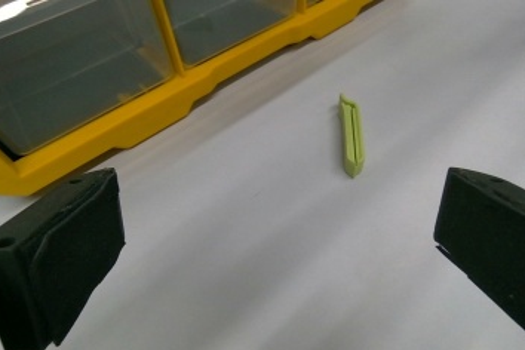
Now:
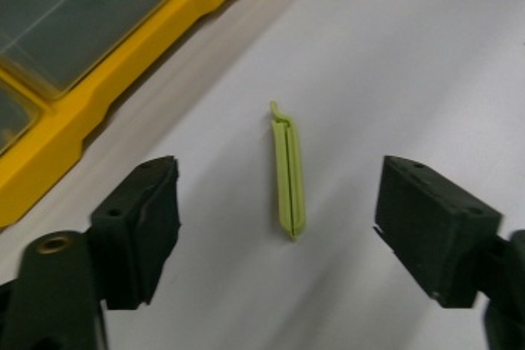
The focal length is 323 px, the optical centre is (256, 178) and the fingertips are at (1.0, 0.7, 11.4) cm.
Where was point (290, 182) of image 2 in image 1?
[353, 139]
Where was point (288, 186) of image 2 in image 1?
[353, 139]
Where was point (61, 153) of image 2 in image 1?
[178, 105]
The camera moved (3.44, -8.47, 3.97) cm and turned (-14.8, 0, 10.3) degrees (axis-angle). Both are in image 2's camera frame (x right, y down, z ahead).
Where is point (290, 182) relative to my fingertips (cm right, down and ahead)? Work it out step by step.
Same point in image 1: (353, 139)
Lens distortion: small
Without the rotation = (353, 139) rotated by (14.8, 0, -10.3) degrees = (343, 31)
Parallax in y = 31 - 182 = -151 px
Pixels from centre = 31 - 178 = -147 px
Depth = (focal length * move down - pixels from centre * move ahead) / parallax = (323 * (-8.47) - (-147) * 3.97) / (-151) = (-2735.81 - (-583.59)) / (-151) = -2152.22 / (-151) = 14.3 cm
Right of the camera = (x - centre x) * depth / focal length = (290 - 256) * 14.3 / 323 = 1.5 cm
Down from the camera = (y - centre y) * depth / focal length = (182 - 178) * 14.3 / 323 = 0.2 cm
From the fingertips = (right, down, depth) - fingertips = (1.5, 0.2, 14.3) - (1.0, 0.7, 11.4) = (0.5, -0.5, 2.9) cm
Between the fingers? no
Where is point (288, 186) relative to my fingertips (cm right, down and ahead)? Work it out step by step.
Same point in image 1: (353, 139)
Lens distortion: small
Without the rotation = (353, 139) rotated by (14.8, 0, -10.3) degrees = (343, 31)
Parallax in y = 31 - 186 = -155 px
Pixels from centre = 31 - 178 = -147 px
Depth = (focal length * move down - pixels from centre * move ahead) / parallax = (323 * (-8.47) - (-147) * 3.97) / (-155) = (-2735.81 - (-583.59)) / (-155) = -2152.22 / (-155) = 13.9 cm
Right of the camera = (x - centre x) * depth / focal length = (288 - 256) * 13.9 / 323 = 1.4 cm
Down from the camera = (y - centre y) * depth / focal length = (186 - 178) * 13.9 / 323 = 0.3 cm
From the fingertips = (right, down, depth) - fingertips = (1.4, 0.3, 13.9) - (1.0, 0.7, 11.4) = (0.4, -0.4, 2.5) cm
Between the fingers? no
